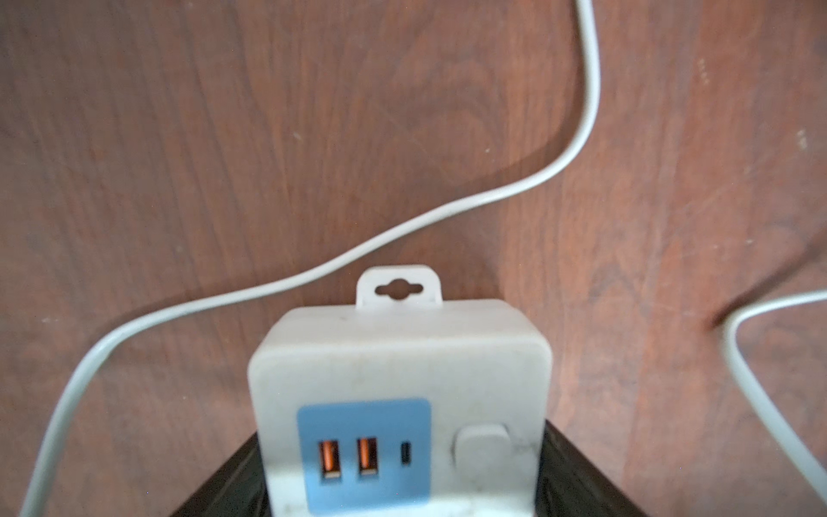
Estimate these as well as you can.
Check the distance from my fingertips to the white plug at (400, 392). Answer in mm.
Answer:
That's about 37 millimeters.
